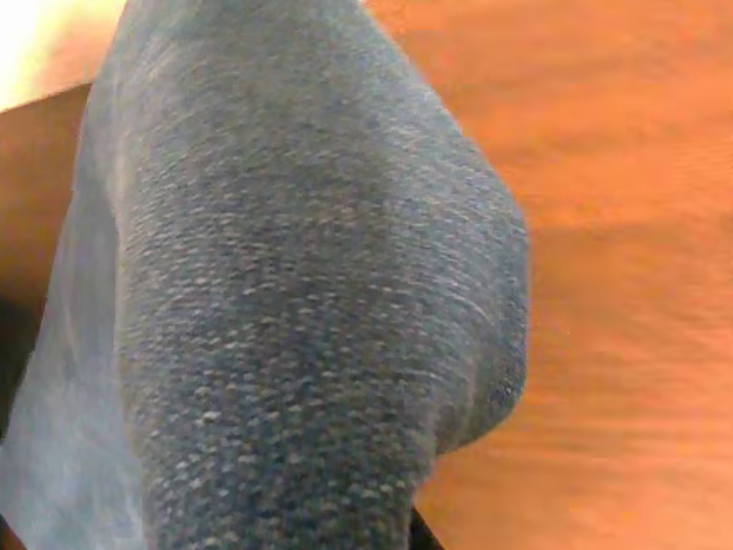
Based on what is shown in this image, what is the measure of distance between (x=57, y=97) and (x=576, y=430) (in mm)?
421

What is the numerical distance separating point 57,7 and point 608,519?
15.67 inches

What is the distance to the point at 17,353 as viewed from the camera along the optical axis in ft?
1.12

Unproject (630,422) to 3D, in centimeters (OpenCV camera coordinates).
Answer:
(10.9, 6.2, 23.9)

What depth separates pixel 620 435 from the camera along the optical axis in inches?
9.44

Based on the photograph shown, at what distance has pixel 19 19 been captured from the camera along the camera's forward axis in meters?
0.32

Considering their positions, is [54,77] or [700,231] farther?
[54,77]

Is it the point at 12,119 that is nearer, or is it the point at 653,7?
the point at 653,7

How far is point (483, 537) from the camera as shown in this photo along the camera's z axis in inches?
9.92

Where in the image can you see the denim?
(303, 280)

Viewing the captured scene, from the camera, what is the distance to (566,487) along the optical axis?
9.59 inches

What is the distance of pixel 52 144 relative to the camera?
0.39 metres

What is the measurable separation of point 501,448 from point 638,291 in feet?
0.30

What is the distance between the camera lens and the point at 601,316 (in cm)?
24.9

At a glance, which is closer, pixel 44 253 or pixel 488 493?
pixel 488 493

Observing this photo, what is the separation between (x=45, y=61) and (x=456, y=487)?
0.39 m

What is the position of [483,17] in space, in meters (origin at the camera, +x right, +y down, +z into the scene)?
(0.059, -0.132, 0.287)

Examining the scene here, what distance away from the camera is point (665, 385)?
23.7 centimetres
